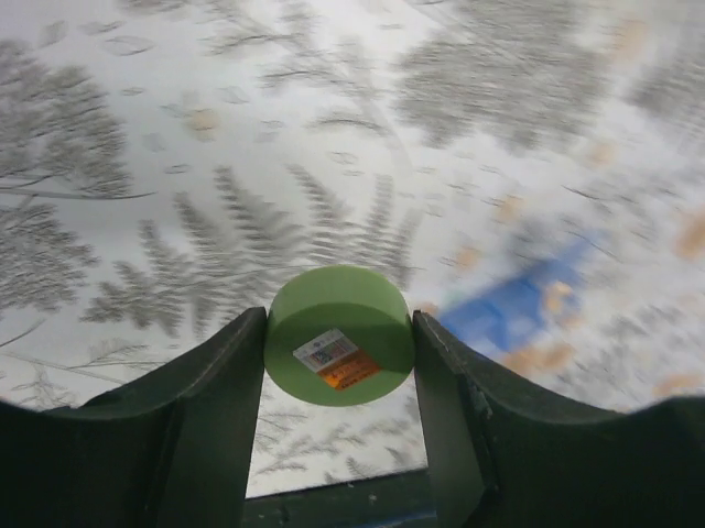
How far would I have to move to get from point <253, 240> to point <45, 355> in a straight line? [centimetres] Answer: 10.2 centimetres
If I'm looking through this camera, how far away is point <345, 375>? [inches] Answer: Its depth is about 5.6 inches.
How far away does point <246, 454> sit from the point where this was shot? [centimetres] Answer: Point <246, 454> sits about 11.7 centimetres away.
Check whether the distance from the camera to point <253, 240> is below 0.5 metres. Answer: Yep
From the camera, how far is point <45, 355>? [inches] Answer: Looks like 7.2 inches.
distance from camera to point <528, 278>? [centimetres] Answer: Roughly 25.9 centimetres.
